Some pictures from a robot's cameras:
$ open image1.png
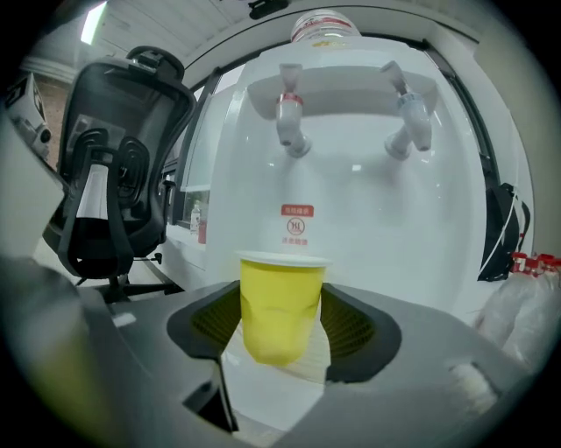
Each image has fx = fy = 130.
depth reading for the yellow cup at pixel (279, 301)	93mm
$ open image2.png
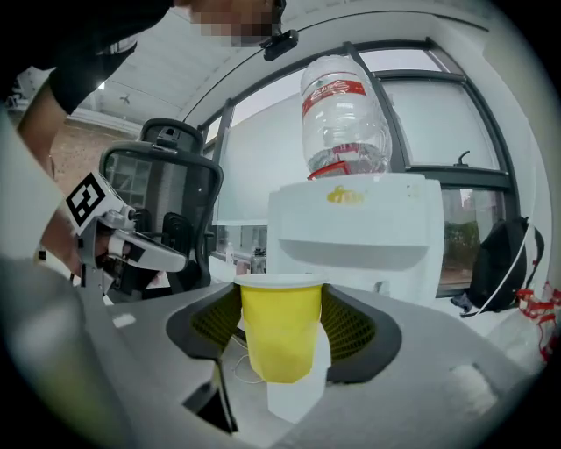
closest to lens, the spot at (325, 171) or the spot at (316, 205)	The spot at (316, 205)
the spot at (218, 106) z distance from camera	1384mm
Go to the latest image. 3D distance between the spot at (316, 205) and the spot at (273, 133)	1149mm
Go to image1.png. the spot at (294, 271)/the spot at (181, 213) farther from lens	The spot at (181, 213)
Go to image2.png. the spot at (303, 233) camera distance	201mm
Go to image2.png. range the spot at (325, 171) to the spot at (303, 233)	132mm
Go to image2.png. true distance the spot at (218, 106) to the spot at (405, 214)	2262mm
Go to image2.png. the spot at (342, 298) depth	64mm
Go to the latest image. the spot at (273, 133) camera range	1051mm
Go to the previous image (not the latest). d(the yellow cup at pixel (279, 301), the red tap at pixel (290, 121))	142mm
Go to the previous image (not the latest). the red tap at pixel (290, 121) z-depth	92mm
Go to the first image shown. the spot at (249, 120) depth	137mm
